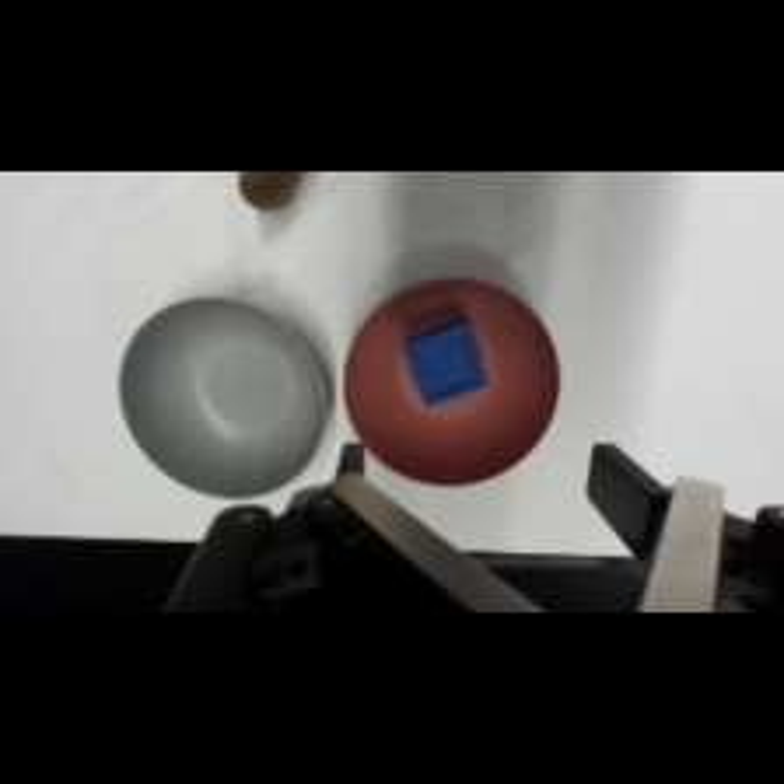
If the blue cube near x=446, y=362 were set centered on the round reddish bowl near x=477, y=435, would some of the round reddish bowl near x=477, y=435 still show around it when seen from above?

yes

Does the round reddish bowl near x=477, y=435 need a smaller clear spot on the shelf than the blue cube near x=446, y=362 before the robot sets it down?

no

